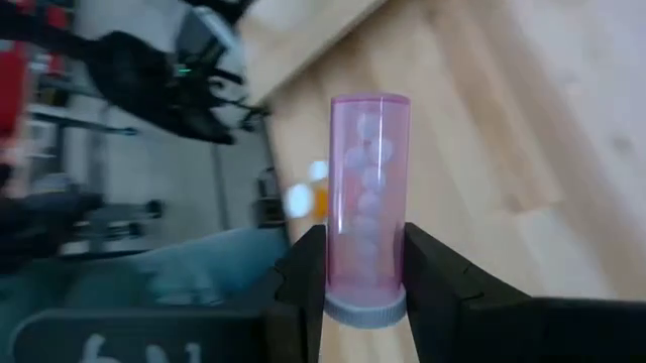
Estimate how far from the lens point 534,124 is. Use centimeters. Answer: 32.0
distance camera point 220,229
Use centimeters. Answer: 224.9
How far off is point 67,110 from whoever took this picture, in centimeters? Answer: 336.4
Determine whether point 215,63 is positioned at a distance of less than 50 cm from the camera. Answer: no
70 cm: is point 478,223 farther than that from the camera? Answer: no
